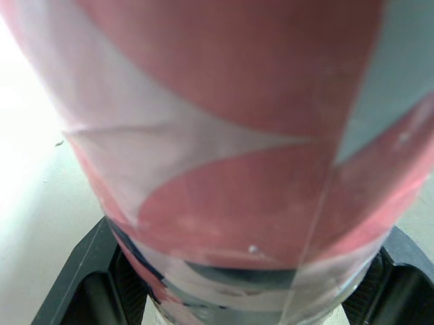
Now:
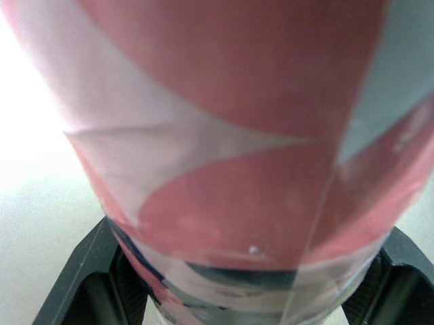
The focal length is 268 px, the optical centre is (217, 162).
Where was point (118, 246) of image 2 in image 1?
on the gripper
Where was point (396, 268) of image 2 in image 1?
on the gripper
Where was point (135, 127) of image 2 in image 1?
moved
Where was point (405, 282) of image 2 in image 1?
on the gripper
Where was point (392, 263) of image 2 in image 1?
on the gripper
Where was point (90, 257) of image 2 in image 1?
on the gripper
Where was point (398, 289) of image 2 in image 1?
on the gripper
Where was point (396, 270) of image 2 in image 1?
on the gripper
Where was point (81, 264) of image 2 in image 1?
on the gripper
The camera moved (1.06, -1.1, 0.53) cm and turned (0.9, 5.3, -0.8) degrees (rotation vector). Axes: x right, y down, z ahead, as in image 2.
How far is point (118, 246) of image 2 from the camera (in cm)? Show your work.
Same point in image 1: it moves with the camera, so can't triangulate
Depth ≈ 6.6 cm
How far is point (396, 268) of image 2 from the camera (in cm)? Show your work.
Same point in image 1: it moves with the camera, so can't triangulate
Depth ≈ 6.0 cm
